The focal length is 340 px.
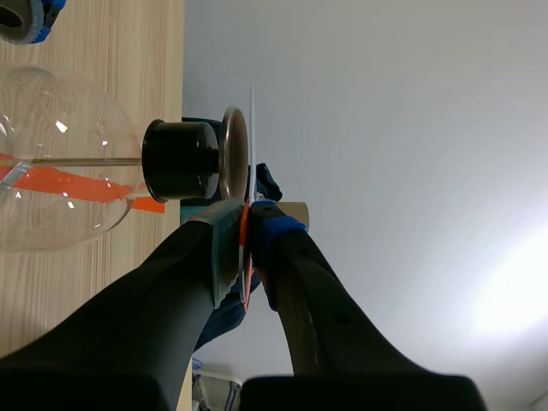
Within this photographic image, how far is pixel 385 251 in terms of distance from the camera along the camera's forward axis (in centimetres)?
130.9

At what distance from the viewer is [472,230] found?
1.225 m

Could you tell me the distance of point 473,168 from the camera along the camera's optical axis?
1080mm

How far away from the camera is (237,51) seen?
36.27 inches

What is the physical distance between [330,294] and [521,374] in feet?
7.865

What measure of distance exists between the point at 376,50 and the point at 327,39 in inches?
5.38

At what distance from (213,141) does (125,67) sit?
0.886 feet

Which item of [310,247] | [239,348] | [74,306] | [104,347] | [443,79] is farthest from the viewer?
[239,348]

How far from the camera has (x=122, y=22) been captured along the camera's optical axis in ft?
1.152

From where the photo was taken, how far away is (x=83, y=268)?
0.925 ft

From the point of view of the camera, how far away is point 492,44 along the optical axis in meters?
0.889

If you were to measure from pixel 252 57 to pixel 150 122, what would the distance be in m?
0.601

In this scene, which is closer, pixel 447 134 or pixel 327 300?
pixel 327 300

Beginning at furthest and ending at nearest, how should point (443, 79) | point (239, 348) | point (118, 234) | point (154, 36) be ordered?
point (239, 348) → point (443, 79) → point (154, 36) → point (118, 234)

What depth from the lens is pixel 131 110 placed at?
1.212 feet

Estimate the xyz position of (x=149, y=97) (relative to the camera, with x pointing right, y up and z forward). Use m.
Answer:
(-0.162, 0.133, 0.416)

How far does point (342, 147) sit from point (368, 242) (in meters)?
0.422

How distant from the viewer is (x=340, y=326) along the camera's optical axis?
2.50 inches

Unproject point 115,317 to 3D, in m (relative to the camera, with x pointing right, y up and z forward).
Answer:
(-0.030, -0.021, 0.061)

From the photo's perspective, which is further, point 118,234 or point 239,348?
point 239,348

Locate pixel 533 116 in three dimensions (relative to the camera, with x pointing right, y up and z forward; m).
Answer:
(0.758, 0.261, 0.983)

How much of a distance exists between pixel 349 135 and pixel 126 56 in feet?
2.568

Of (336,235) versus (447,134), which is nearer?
(447,134)
